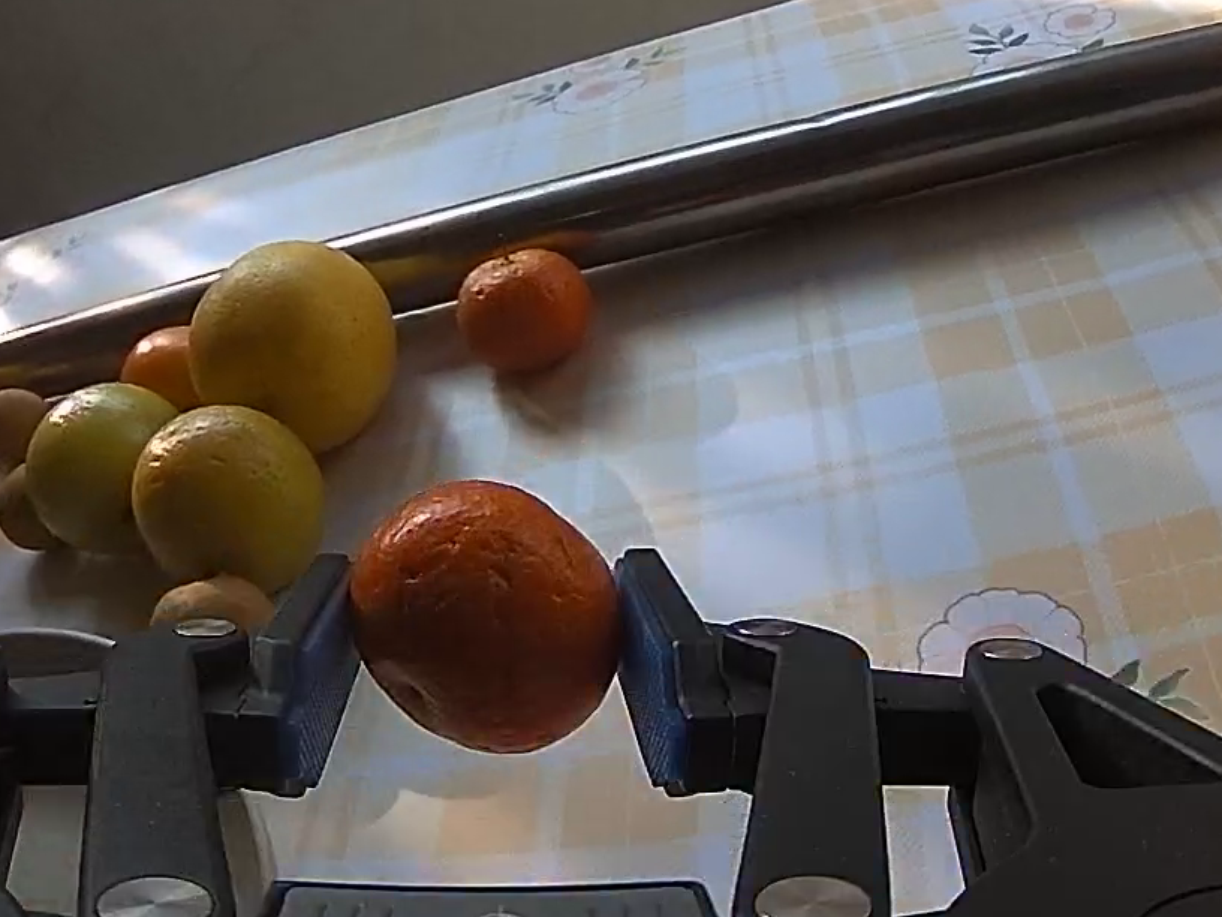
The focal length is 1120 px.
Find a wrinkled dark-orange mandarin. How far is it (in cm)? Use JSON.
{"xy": [487, 622], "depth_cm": 12.0}
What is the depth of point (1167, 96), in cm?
26.5
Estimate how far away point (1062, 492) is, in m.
0.20
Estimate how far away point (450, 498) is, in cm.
13.1
